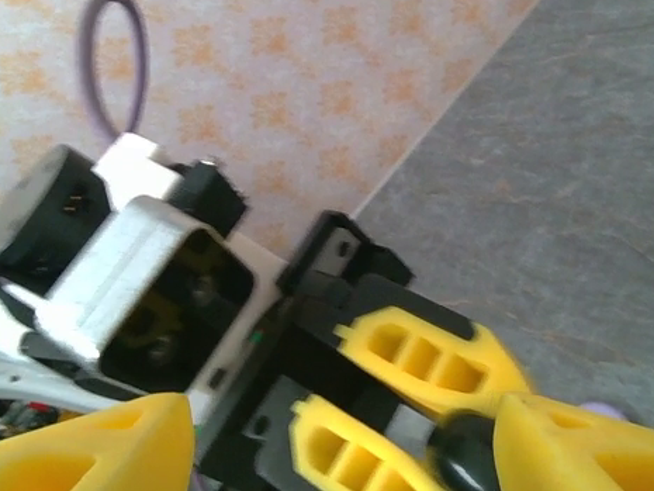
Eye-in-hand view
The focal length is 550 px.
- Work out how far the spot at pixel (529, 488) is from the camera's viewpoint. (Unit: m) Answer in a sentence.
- The distance between the camera and the spot at pixel (529, 488) comes out to 0.080 metres.
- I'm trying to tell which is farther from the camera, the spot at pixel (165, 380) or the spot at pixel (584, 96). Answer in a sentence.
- Comparing the spot at pixel (165, 380) with the spot at pixel (584, 96), the object at greater depth is the spot at pixel (584, 96).
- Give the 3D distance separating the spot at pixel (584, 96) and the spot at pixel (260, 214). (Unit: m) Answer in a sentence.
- The spot at pixel (584, 96) and the spot at pixel (260, 214) are 0.439 metres apart.
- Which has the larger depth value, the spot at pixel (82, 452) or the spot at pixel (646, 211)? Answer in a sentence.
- From the camera's viewpoint, the farther of the spot at pixel (82, 452) and the spot at pixel (646, 211) is the spot at pixel (646, 211).
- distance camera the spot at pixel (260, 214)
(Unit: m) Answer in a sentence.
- The spot at pixel (260, 214) sits 0.778 metres from the camera.
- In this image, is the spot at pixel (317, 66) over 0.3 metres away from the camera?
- yes
